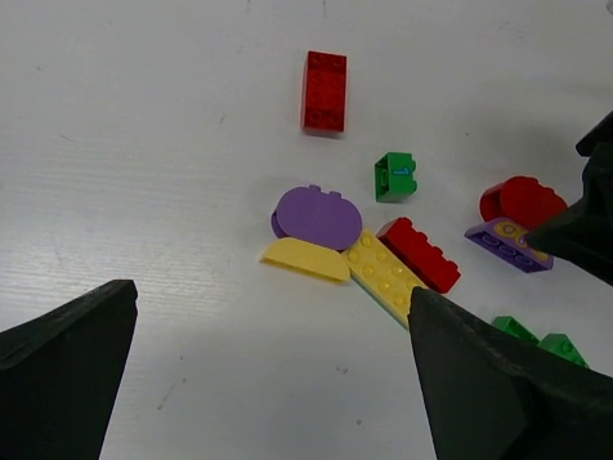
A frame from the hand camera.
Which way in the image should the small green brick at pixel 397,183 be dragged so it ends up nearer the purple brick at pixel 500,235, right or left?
Right
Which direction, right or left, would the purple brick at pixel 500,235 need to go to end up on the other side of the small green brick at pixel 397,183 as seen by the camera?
Left
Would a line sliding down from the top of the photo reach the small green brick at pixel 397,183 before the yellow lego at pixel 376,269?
Yes
